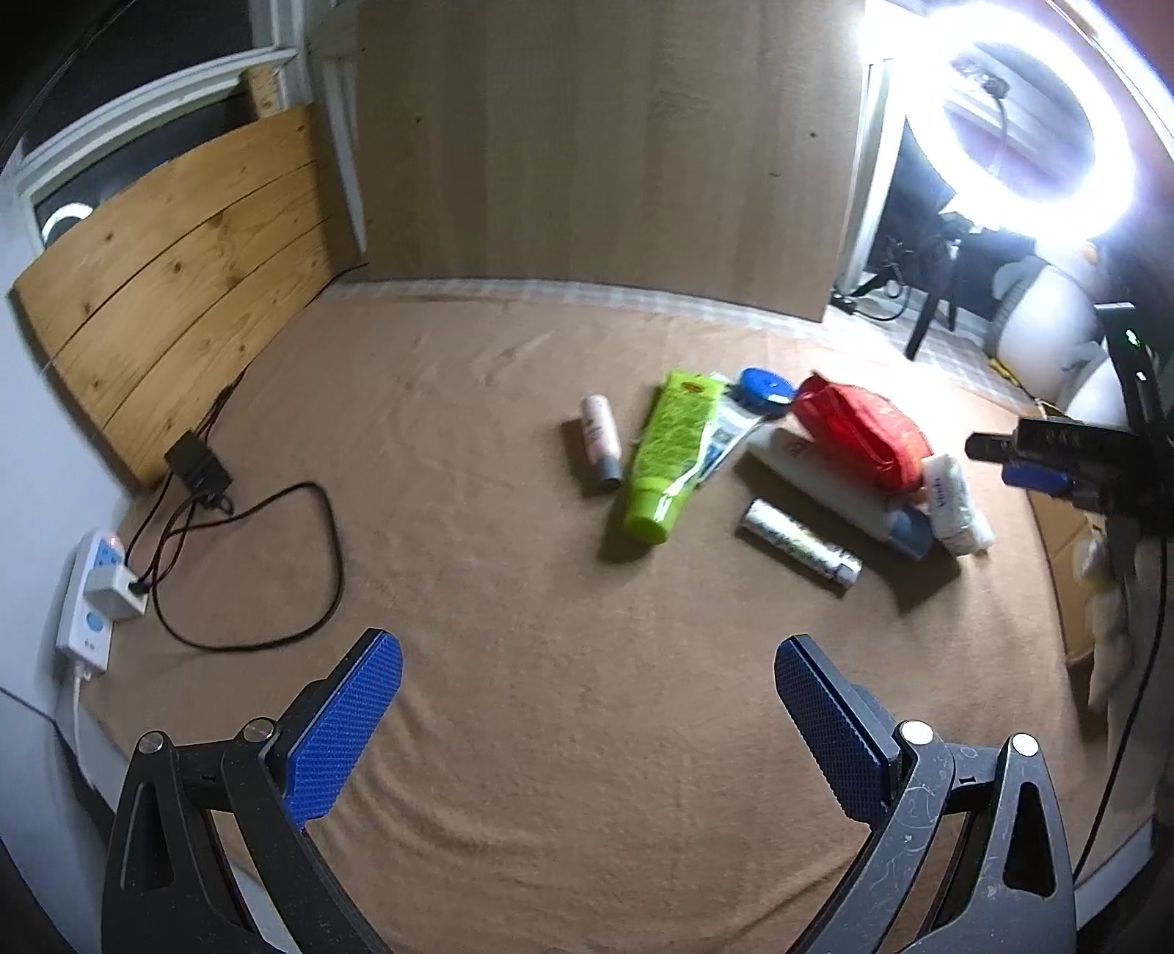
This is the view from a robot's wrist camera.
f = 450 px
[request] I want to know how far the white bottle located at 890,521 is from the camera. [inches] Round it.
[reply] 9 inches.
[request] From where this photo was taken, how far away is the red bag located at 858,425 (inches)? Round it.
[reply] 10 inches.
[request] I'd like to know the distance between the white bottle located at 890,521 and the green tube located at 674,442. [inches] Round it.
[reply] 6 inches.
[request] Width of the green tube located at 674,442 greater than 0.7 inches? Yes or no?
[reply] Yes.
